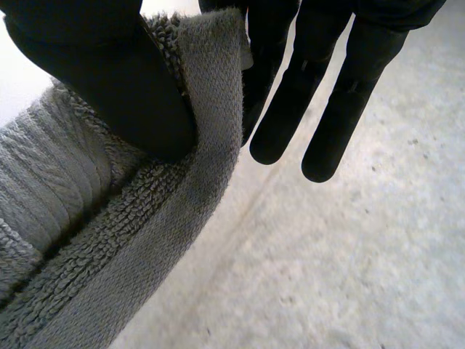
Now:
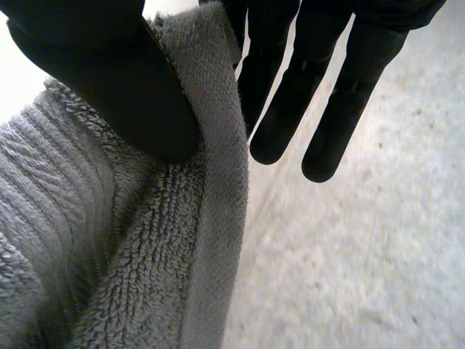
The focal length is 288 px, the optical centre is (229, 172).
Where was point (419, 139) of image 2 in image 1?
[412, 168]
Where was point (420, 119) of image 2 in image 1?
[415, 148]
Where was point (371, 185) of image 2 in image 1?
[359, 207]
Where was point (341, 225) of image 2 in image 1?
[323, 242]
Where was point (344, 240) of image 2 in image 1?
[324, 257]
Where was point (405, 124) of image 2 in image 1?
[401, 151]
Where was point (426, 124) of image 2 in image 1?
[421, 154]
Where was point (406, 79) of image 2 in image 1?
[407, 108]
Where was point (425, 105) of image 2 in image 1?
[422, 136]
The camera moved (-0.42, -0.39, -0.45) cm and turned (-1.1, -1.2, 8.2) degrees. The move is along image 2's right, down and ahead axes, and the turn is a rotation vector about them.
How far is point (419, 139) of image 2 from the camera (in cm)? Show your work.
Match in image 1: (412, 168)
Lens distortion: small
Corrected for the turn = (412, 168) rotated by (1.1, 1.2, -8.2) degrees = (418, 136)
Parallax in y = 136 − 139 = -3 px, too small to triangulate
Estimated depth ≈ 32.1 cm
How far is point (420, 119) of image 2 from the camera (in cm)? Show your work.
Match in image 1: (415, 148)
Lens distortion: small
Corrected for the turn = (415, 148) rotated by (1.1, 1.2, -8.2) degrees = (418, 115)
Parallax in y = 115 − 119 = -4 px, too small to triangulate
Estimated depth ≈ 33.5 cm
